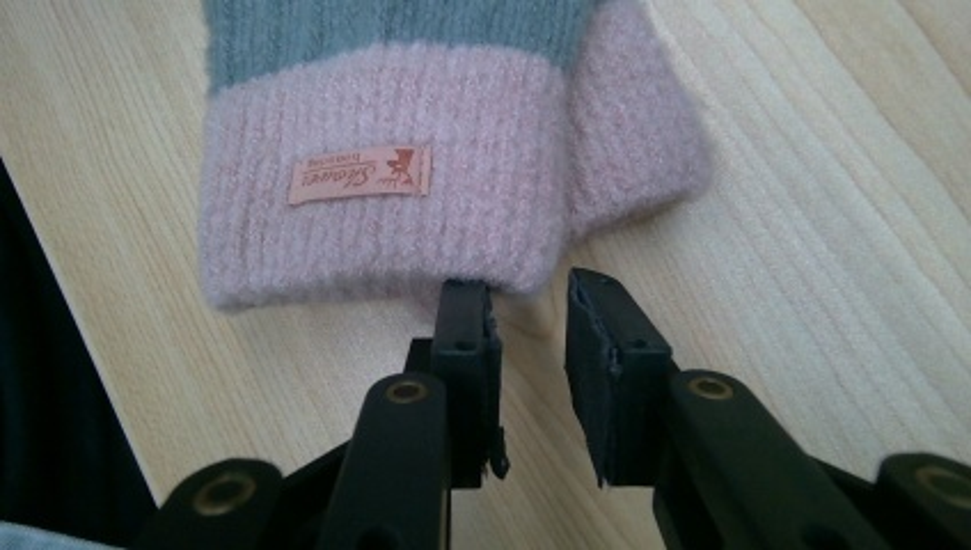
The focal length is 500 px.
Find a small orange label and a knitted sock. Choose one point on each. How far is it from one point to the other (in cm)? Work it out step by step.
Small orange label: at (383, 170), depth ≈ 10.8 cm
Knitted sock: at (344, 76), depth ≈ 11.3 cm
Offset in the image plane ≈ 2.5 cm
Depth offset = 11.3 - 10.8 = 0.5 cm
Distance = sqrt(offset in the image plane^2 + depth offset^2) = sqrt(2.5^2 + 0.5^2) = 2.5 cm
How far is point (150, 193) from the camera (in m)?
0.141
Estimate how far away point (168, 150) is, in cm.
14.1
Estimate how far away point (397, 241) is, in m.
0.106
